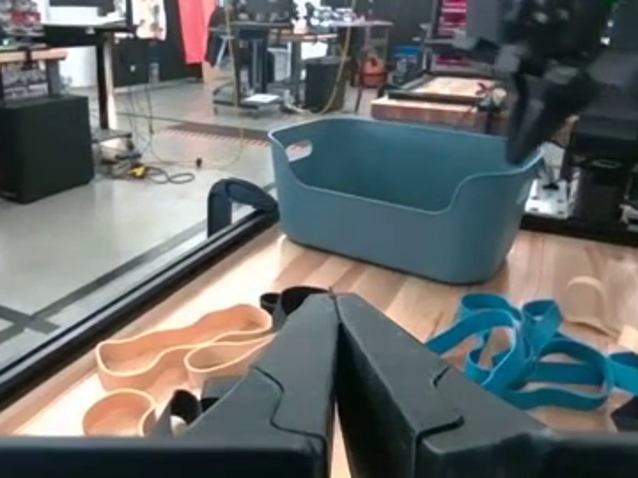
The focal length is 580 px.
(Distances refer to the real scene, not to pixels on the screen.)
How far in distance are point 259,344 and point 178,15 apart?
481.4 cm

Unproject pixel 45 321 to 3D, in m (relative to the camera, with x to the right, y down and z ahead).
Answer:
(-1.056, 0.317, 2.156)

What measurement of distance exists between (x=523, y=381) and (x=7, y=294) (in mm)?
2419

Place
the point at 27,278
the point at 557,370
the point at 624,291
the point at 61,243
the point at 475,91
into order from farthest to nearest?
the point at 61,243
the point at 27,278
the point at 475,91
the point at 624,291
the point at 557,370

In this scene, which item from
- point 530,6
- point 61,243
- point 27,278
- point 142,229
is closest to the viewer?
point 530,6

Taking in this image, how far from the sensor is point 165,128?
5.35m

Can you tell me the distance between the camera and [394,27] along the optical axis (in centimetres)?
492.8

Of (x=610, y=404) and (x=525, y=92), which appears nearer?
(x=610, y=404)

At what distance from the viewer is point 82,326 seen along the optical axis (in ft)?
1.40

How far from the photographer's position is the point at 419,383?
0.07 meters

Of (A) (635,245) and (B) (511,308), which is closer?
(B) (511,308)

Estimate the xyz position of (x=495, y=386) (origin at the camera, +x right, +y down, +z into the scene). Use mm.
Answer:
(112, 95, 377)

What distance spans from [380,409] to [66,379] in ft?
1.21

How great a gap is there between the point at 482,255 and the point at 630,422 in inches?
9.86

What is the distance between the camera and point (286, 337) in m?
0.09

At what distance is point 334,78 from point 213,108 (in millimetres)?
1278

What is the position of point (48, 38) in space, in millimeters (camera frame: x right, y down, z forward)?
(-1734, -1290, 3534)

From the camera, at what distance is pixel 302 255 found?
0.62 m

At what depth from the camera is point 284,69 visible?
5.48 meters

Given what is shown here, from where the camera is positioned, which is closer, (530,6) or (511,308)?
(530,6)

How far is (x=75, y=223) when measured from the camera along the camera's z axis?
10.282 ft

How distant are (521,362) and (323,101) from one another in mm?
5219

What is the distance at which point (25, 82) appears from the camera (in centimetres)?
367.9
